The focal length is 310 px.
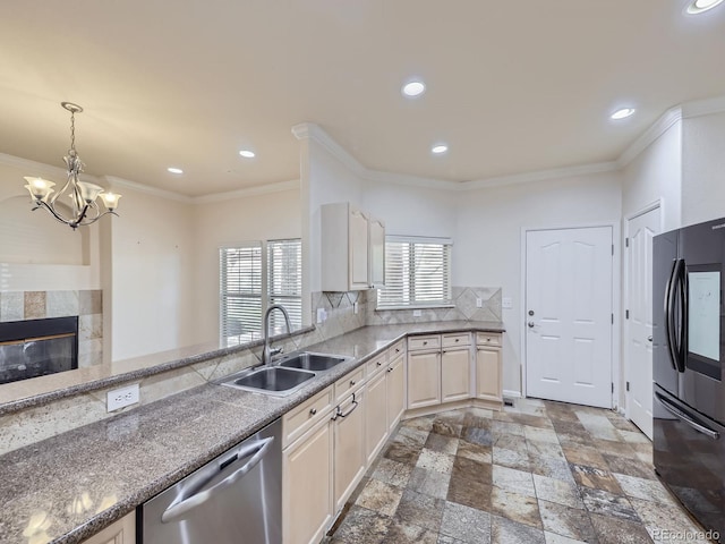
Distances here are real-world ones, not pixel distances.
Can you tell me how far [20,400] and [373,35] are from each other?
86.8 inches

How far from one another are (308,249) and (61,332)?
11.3ft

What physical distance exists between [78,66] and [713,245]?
3.89 m

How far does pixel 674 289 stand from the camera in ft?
6.57

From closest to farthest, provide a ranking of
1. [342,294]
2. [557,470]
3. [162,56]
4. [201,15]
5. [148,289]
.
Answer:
[201,15], [162,56], [557,470], [342,294], [148,289]

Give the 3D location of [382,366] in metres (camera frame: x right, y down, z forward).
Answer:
(0.17, 0.80, 2.66)

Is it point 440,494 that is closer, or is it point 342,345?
point 440,494

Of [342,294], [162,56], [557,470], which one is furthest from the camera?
[342,294]

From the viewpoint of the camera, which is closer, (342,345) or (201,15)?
(201,15)

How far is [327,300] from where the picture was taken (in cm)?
307

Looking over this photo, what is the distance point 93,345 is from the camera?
13.5ft

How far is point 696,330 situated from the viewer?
6.11 ft

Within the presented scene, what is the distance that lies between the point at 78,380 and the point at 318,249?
75.1 inches

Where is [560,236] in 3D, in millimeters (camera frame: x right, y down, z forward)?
(2345, -423, 3723)

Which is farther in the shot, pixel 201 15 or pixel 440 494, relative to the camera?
pixel 440 494

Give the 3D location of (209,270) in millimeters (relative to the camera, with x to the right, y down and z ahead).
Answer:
(-2482, -27, 5074)

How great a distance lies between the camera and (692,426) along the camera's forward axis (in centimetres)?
185

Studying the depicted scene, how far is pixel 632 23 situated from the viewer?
161 cm

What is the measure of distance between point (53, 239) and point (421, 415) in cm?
504

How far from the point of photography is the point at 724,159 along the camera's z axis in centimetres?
225

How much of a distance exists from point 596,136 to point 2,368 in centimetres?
644

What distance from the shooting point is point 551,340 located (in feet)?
12.3

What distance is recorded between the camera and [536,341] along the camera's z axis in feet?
12.5
